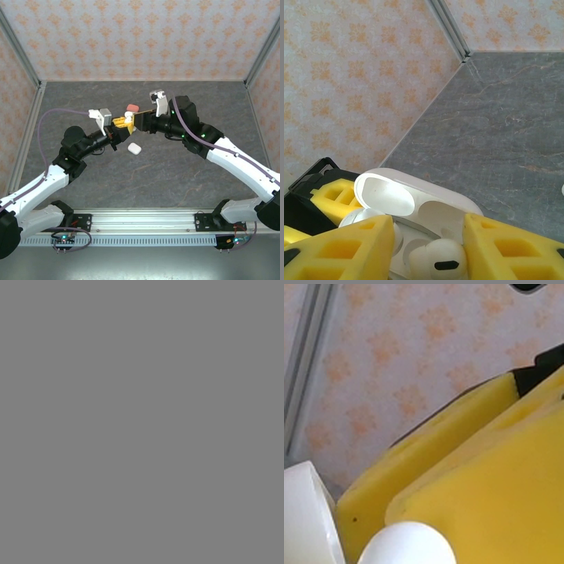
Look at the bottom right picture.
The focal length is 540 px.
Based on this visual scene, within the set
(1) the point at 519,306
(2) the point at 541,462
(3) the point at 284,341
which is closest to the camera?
(2) the point at 541,462

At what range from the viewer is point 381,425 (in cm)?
85.4

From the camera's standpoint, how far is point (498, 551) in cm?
8.5

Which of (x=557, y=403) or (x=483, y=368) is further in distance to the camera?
(x=483, y=368)

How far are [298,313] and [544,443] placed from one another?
81.9cm

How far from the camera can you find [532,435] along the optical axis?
0.271ft

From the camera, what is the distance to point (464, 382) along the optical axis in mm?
783

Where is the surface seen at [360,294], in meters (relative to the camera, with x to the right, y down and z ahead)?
(-0.098, -0.198, 0.839)

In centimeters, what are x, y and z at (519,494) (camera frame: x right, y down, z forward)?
(1.5, 1.1, 8.4)

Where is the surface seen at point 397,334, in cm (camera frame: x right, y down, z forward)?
(-4.0, -13.4, 82.0)

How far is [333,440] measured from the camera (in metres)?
0.90

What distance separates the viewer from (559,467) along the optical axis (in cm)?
8.1

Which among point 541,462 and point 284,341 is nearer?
point 541,462

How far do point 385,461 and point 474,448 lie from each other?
0.05m

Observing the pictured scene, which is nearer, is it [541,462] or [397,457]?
[541,462]

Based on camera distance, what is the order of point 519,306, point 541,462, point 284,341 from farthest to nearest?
point 284,341, point 519,306, point 541,462

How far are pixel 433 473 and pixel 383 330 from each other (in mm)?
752

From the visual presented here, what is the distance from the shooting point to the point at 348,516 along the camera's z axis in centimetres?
12.2

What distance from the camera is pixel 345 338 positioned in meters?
0.86

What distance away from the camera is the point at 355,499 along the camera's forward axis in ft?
0.41

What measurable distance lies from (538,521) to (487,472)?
11 mm
